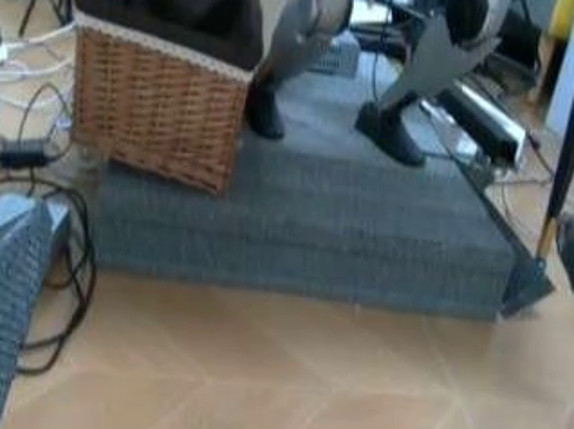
> The wicker basket — real length? (in mm)
About 282 mm.
> Let me know the depth of the wicker basket. (in mm)
About 1009 mm.
